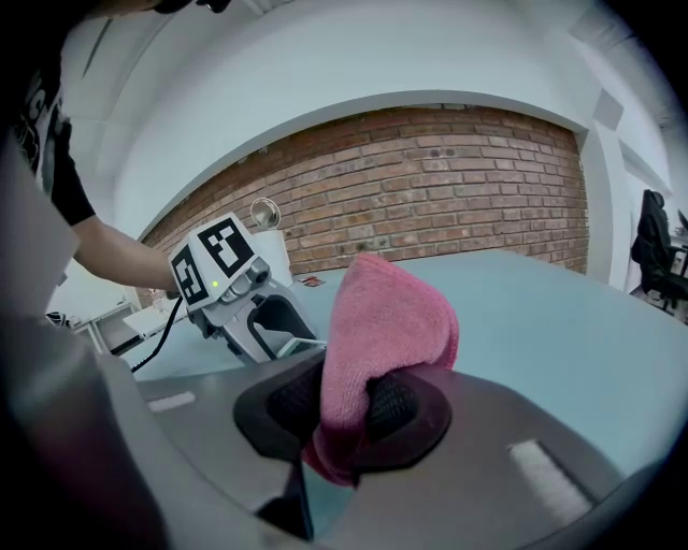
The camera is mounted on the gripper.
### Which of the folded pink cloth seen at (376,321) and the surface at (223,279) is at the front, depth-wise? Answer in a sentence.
Comparing the folded pink cloth seen at (376,321) and the surface at (223,279), the smaller distance from the camera belongs to the folded pink cloth seen at (376,321).

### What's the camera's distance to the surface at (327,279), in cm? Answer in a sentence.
The camera sees the surface at (327,279) at a depth of 58.2 centimetres.

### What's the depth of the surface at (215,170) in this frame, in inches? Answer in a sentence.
From the viewpoint of this photo, the surface at (215,170) is 26.0 inches away.

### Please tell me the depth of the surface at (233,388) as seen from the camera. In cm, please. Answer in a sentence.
The distance between the lens and the surface at (233,388) is 4.9 centimetres.

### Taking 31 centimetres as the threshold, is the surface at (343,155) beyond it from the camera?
Yep

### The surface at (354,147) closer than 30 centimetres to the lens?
Nope

